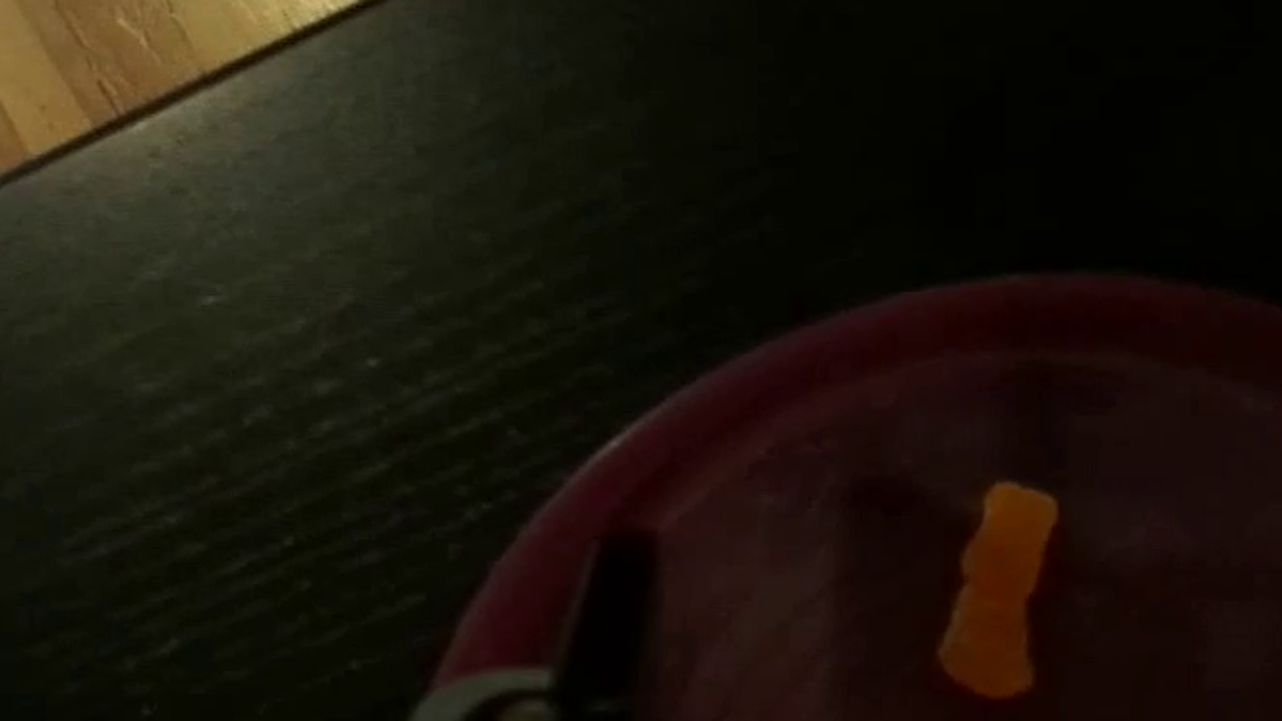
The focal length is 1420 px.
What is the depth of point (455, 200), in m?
0.204
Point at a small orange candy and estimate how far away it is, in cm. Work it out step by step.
Location: (985, 650)
Edges: (981, 695), (1012, 484)
Apparent span = sqrt((1012 - 981)^2 + (695 - 484)^2) = 213 px
Real span ≈ 3.3 cm
Depth = focal length * real span / apparent span = 1420 * 3.3 / 213 = 22.0 cm
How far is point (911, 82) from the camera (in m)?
0.201
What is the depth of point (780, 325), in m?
0.209
